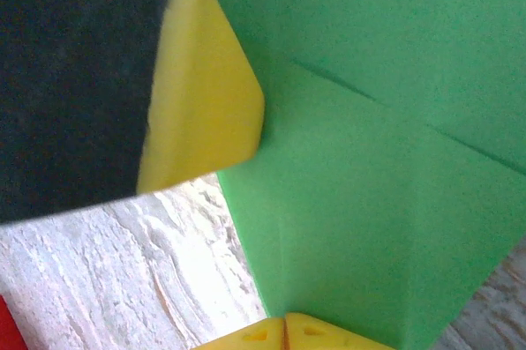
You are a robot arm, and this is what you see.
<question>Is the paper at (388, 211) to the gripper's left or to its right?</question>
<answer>Right</answer>
